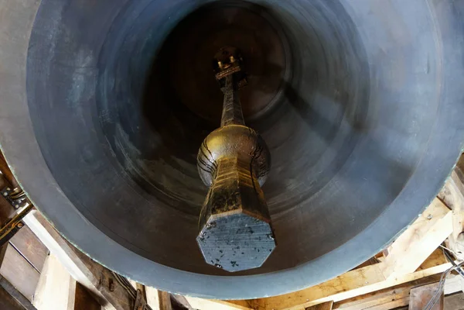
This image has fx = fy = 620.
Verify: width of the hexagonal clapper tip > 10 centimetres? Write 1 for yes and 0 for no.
1
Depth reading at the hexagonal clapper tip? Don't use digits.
one hundred forty-three centimetres
